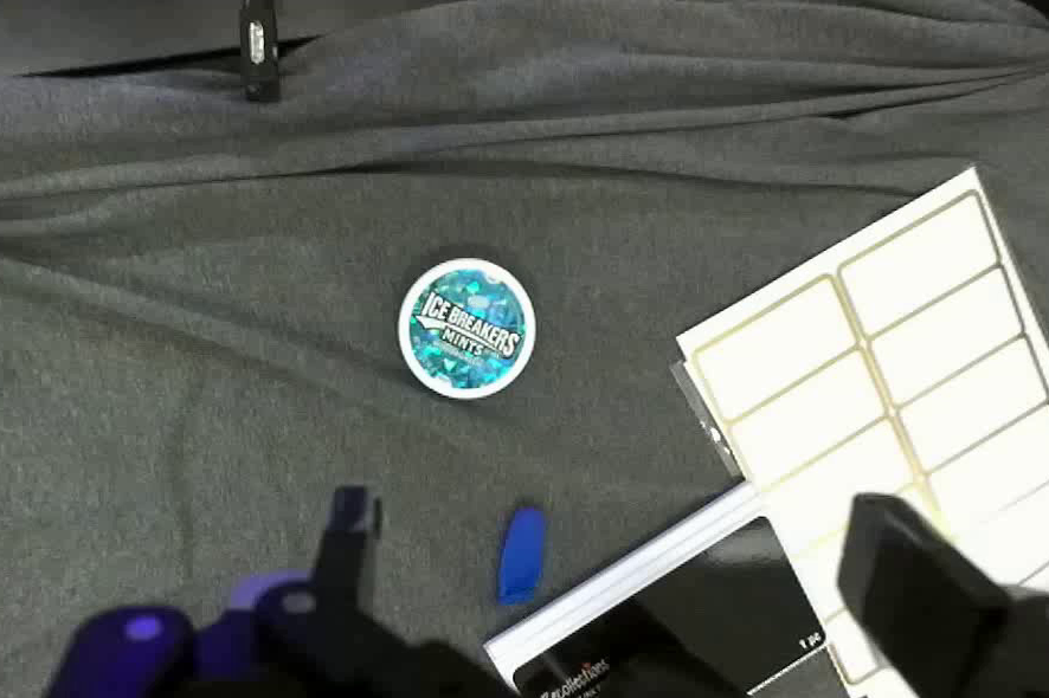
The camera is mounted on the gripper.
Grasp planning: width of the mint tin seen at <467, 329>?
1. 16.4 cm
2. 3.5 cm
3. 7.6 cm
3.
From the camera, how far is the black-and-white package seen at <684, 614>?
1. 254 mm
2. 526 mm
2.
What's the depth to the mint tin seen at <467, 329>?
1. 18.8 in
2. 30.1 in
1.
